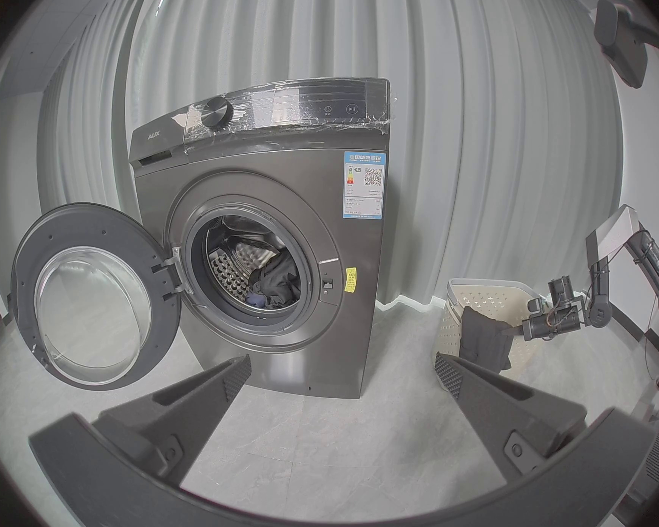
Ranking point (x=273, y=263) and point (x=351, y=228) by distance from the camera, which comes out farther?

point (x=273, y=263)

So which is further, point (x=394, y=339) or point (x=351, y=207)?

point (x=394, y=339)

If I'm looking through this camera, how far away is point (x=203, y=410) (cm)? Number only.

5.8

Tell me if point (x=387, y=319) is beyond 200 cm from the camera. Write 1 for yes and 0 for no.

0

